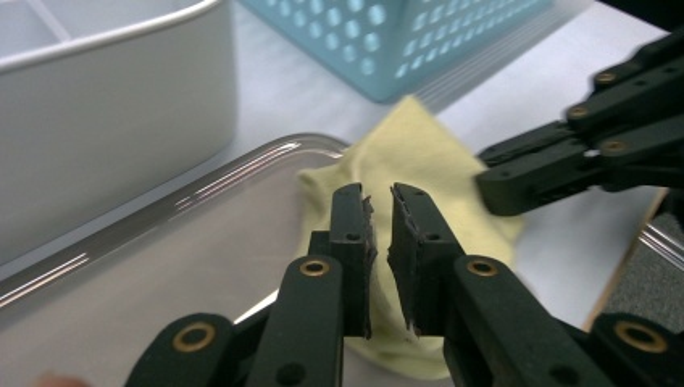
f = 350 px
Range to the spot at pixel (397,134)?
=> about 0.126 m
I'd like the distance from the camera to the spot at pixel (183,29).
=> about 0.114 m
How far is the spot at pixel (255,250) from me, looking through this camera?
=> about 0.151 m
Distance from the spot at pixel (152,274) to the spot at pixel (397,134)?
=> about 0.110 m
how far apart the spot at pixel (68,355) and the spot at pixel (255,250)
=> about 0.072 m
